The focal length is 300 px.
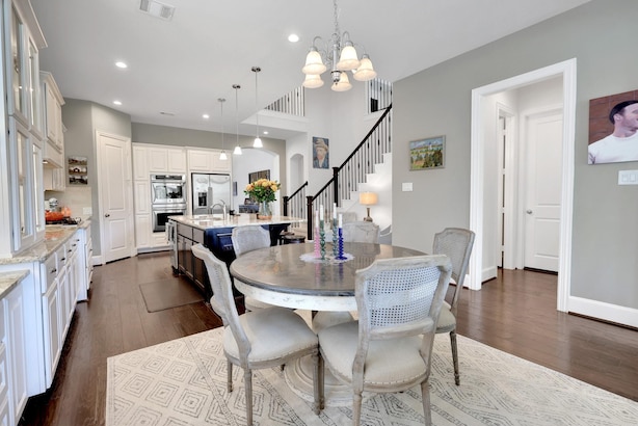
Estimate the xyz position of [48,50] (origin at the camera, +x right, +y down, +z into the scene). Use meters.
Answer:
(-3.11, -1.87, 3.37)

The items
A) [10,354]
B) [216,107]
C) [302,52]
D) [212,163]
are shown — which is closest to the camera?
[10,354]

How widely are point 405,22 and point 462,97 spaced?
1.30 meters

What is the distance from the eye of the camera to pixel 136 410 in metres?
1.67

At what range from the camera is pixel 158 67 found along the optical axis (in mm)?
3858

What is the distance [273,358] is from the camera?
146 centimetres

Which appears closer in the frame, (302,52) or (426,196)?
(302,52)

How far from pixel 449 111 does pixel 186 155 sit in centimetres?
566

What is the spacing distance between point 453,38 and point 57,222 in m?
5.37

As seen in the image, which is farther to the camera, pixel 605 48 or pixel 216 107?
pixel 216 107

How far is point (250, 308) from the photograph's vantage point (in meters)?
2.14

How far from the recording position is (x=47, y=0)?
2.55 meters

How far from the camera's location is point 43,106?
2.96 meters

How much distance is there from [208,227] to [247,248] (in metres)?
1.02

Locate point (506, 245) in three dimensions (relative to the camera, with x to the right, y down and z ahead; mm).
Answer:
(3001, 525, 4833)

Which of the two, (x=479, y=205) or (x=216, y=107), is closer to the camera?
(x=479, y=205)

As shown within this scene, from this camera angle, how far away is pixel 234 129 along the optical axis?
282 inches

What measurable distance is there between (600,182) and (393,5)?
2527 millimetres

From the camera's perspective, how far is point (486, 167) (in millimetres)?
3812

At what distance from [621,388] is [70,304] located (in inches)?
166

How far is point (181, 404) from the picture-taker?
5.67 ft

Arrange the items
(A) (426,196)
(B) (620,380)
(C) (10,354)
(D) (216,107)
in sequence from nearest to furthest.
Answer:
(C) (10,354) < (B) (620,380) < (A) (426,196) < (D) (216,107)

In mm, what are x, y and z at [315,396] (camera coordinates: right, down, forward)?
(-22, 1004, 1629)
